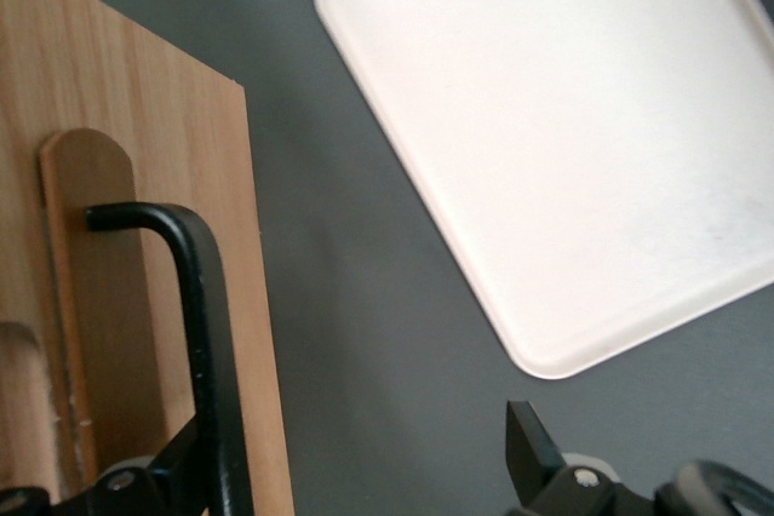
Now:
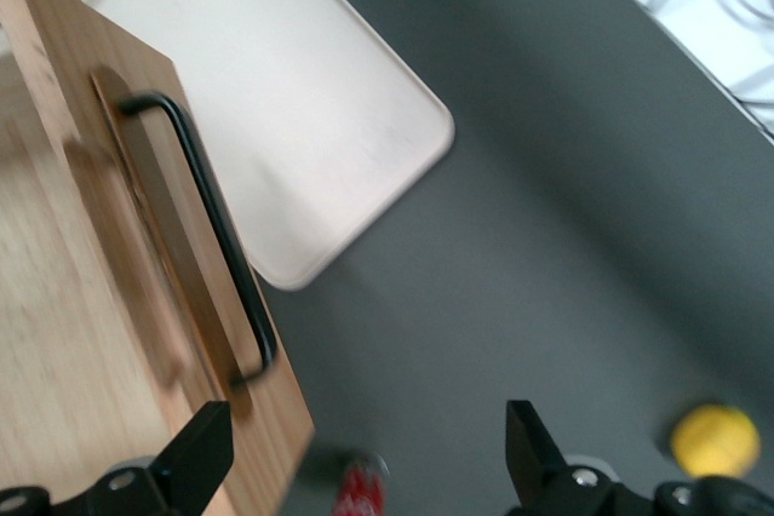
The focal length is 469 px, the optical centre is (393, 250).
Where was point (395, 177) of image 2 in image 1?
[739, 269]
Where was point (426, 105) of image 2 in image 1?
out of view
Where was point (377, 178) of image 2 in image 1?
[711, 264]
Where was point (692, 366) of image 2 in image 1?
out of view
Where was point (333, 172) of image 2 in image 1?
[650, 240]
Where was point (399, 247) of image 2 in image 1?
[712, 364]
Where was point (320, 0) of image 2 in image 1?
[706, 0]
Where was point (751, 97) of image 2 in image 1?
out of view
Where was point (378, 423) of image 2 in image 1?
out of view
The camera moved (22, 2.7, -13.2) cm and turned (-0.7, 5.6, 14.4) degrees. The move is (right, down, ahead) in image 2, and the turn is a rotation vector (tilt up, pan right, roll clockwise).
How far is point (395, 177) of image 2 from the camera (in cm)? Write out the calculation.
In image 1: (739, 269)
Lens distortion: small
Corrected for the turn = (739, 269) rotated by (0.7, -5.6, -14.4) degrees = (667, 187)
Disparity in x = 667 - 395 = 272 px
Pixels from centre = 667 - 393 = 274 px
Depth = (focal length * move right - pixels from centre * move ahead) / disparity = (469 * 22 - 274 * (-13.2)) / 272 = (10318 - (-3616.8)) / 272 = 13934.8 / 272 = 51.2 cm
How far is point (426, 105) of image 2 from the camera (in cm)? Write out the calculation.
In image 1: out of view, so can't triangulate
Depth by eye: about 49.6 cm
